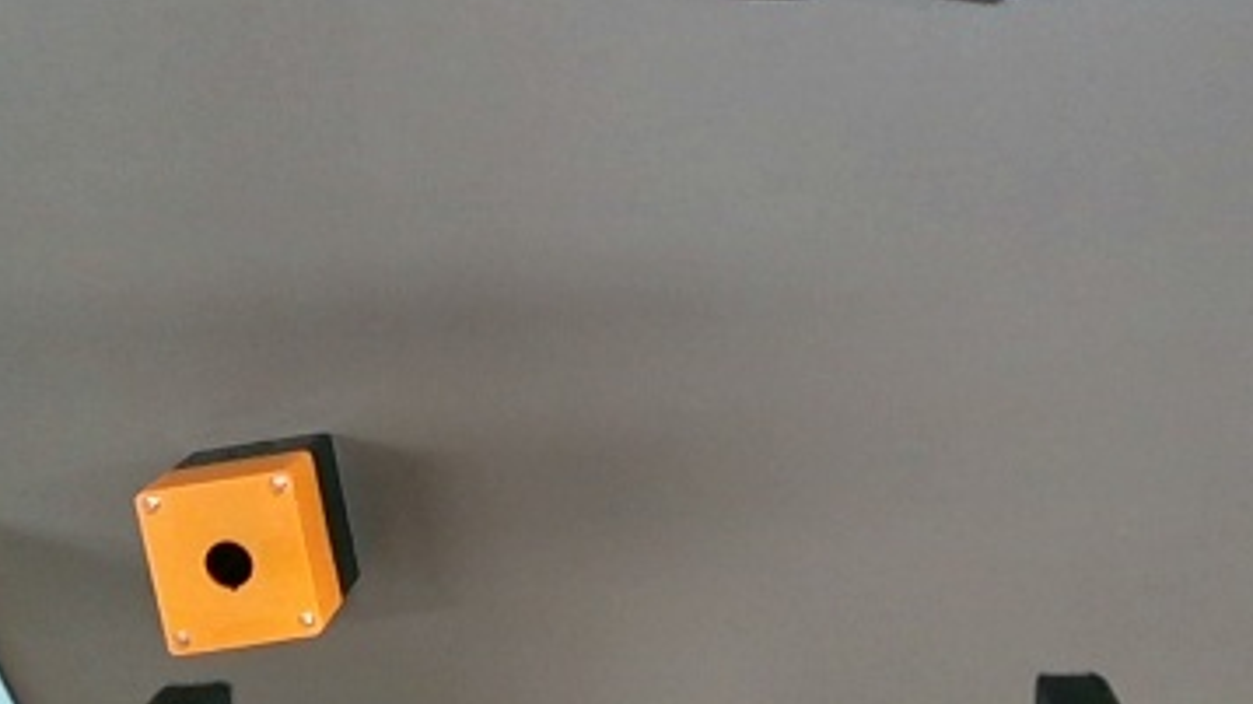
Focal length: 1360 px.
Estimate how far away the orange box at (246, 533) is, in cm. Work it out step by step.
True span ≈ 8.8 cm
Opposite edges: (230, 450), (268, 643)
Span in pixels = √((268 − 230)² + (643 − 450)²) = 197 px
Depth = focal length × true span ÷ span in pixels = 1360 × 8.8 ÷ 197 = 60.8 cm
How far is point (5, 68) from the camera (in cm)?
64.1
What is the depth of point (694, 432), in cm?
66.1
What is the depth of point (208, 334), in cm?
65.6
